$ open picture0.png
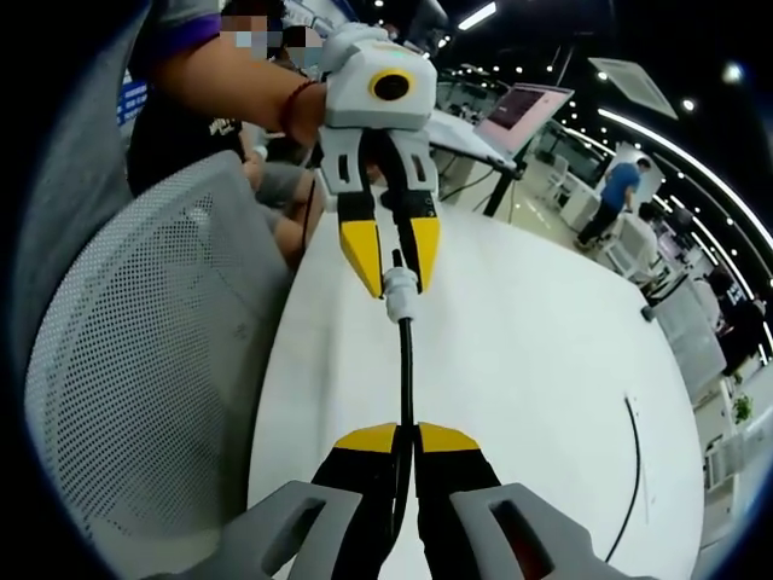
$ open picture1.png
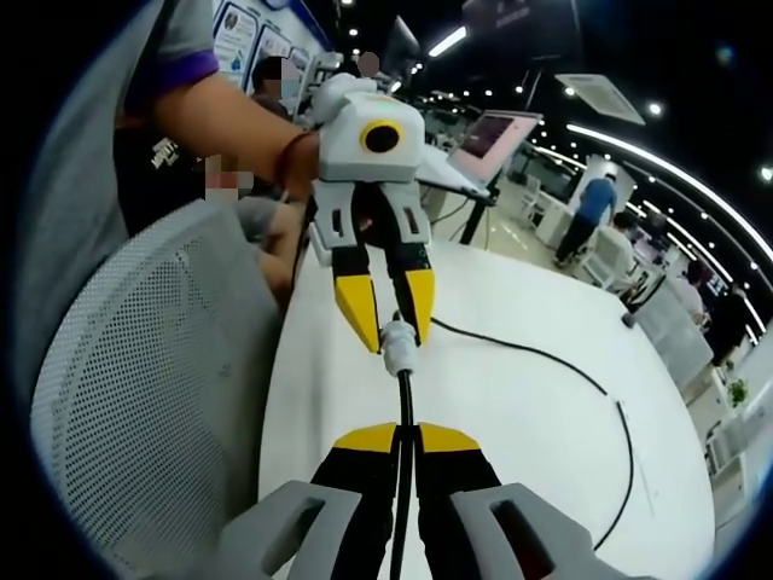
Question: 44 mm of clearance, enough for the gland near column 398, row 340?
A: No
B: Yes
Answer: B

